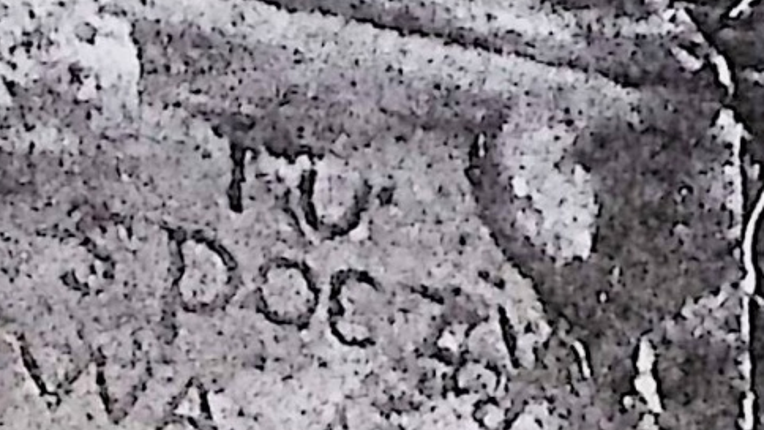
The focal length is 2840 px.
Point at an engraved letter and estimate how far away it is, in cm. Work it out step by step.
Pixel: (201, 267)
Edges: (172, 340), (209, 233)
Span in the image = √((209 − 172)² + (340 − 233)²) = 113 px
Actual span ≈ 5.9 cm
Depth = focal length × actual span / span in the image = 2840 × 5.9 / 113 = 148.3 cm
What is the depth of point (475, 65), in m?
1.517
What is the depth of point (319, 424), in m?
1.489
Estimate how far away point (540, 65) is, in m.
1.523
